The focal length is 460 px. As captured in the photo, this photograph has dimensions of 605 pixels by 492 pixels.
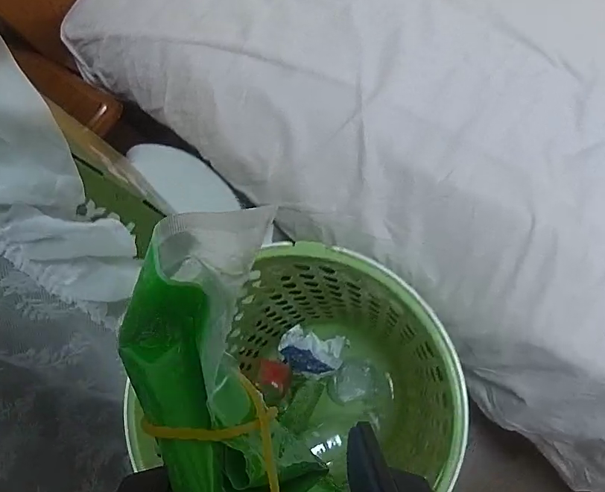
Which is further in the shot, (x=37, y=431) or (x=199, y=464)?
(x=37, y=431)

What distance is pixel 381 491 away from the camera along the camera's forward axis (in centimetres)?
8.5

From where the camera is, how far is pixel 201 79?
460 millimetres

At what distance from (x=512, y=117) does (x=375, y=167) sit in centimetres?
13.7

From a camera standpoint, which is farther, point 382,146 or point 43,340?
point 382,146

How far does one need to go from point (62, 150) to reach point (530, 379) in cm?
39.3

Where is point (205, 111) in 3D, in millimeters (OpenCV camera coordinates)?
(-99, -143, 462)

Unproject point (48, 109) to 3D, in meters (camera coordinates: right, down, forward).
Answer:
(-0.134, -0.079, 0.214)

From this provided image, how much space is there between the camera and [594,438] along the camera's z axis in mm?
342

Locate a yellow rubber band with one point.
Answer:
(264, 427)

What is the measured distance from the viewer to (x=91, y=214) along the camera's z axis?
290 millimetres

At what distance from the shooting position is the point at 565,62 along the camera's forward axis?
15.06 inches

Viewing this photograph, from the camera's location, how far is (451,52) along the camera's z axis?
15.81 inches

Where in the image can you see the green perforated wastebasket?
(424,352)

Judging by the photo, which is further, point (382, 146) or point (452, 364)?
point (382, 146)

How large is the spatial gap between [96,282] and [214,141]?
0.209 meters

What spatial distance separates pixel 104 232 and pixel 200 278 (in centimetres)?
23.7

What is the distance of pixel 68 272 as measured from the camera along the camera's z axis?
293mm

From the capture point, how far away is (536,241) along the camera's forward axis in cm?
34.1
